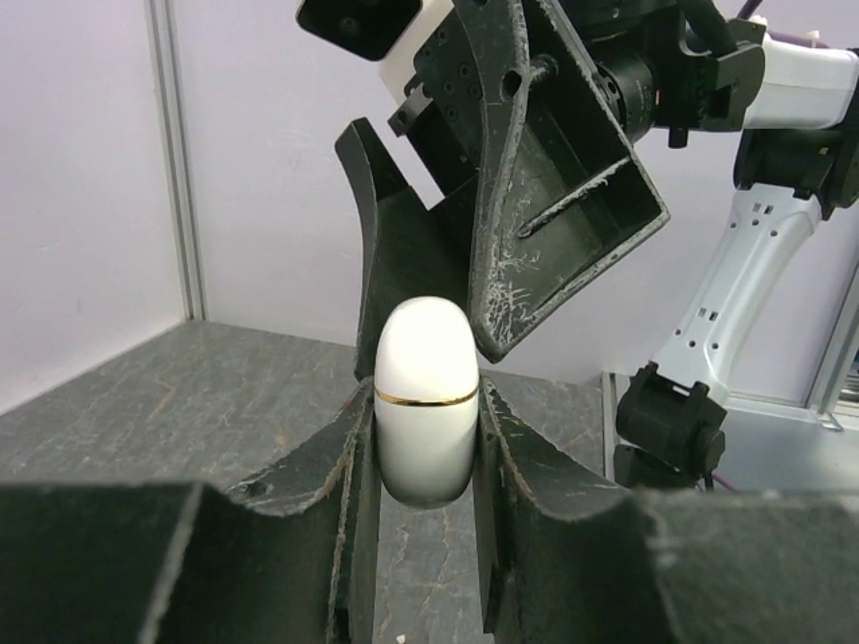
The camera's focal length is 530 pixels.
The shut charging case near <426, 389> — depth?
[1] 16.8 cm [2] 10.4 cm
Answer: [2]
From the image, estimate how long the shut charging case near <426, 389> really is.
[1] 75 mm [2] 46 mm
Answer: [2]
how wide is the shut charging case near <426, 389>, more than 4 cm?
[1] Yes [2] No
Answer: [2]
